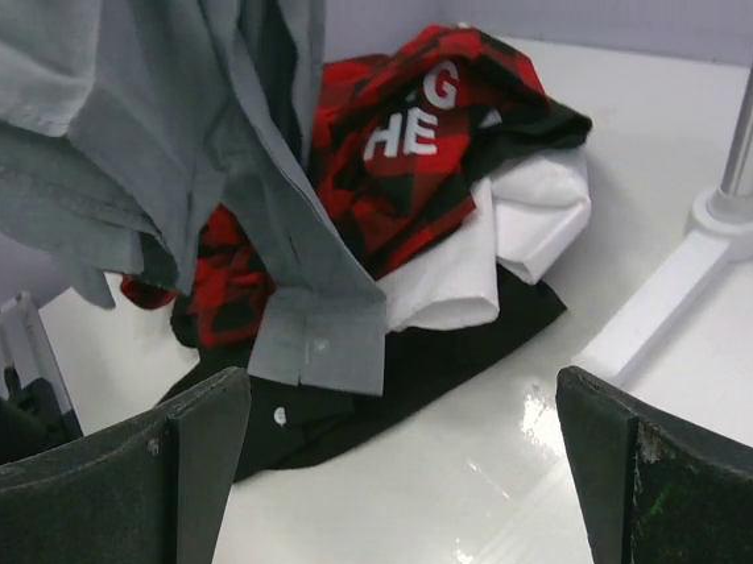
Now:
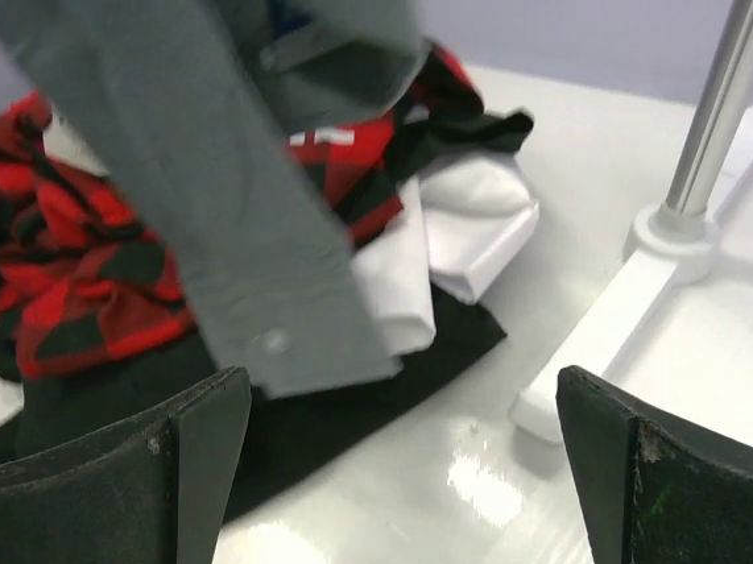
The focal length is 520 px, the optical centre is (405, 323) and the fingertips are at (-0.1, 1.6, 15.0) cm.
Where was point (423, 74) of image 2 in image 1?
[497, 82]
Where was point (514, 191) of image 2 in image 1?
[571, 188]
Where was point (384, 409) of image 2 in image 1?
[463, 369]
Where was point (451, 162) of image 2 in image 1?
[519, 163]
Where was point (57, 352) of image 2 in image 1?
[223, 327]
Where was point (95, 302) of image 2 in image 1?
[246, 288]
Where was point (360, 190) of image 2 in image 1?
[441, 193]
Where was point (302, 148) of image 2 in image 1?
[396, 158]
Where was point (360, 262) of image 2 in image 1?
[440, 253]
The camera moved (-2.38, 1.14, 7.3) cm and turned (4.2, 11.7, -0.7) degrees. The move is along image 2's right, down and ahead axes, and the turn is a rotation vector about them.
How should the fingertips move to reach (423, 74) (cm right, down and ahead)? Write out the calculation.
In image 1: (497, 82)
Lens distortion: small
Without the rotation = (497, 82) rotated by (-4.2, -11.7, 0.7) degrees = (391, 131)
Parallax in y = 131 - 74 = 57 px
Pixels from centre = 131 - 323 = -192 px
Depth = (focal length * move down - pixels from centre * move ahead) / parallax = (520 * 1.14 - (-192) * 7.3) / 57 = (592.8 - (-1401.6)) / 57 = 1994.4 / 57 = 35.0 cm
Right of the camera ≈ 1.2 cm
Down from the camera ≈ -16.9 cm
From the fingertips = (right, down, depth) - fingertips = (1.2, -16.9, 35.0) - (-0.1, 1.6, 15.0) = (1.3, -18.5, 20.0) cm
If I closed now, would that point be between the fingertips? no
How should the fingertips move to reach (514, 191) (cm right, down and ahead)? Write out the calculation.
In image 1: (571, 188)
Lens distortion: small
Without the rotation = (571, 188) rotated by (-4.2, -11.7, 0.7) degrees = (459, 234)
Parallax in x = 459 - 514 = -55 px
Pixels from centre = 459 - 405 = 54 px
Depth = (focal length * move right - pixels from centre * move ahead) / parallax = (520 * (-2.38) - 54 * 7.3) / (-55) = (-1237.6 - 394.2) / (-55) = -1631.8 / (-55) = 29.7 cm
Right of the camera = (x - centre x) * depth / focal length = (514 - 405) * 29.7 / 520 = 6.2 cm
Down from the camera = (y - centre y) * depth / focal length = (191 - 323) * 29.7 / 520 = -7.5 cm
From the fingertips = (right, down, depth) - fingertips = (6.2, -7.5, 29.7) - (-0.1, 1.6, 15.0) = (6.3, -9.1, 14.7) cm
If I closed now, would that point be between the fingertips? no
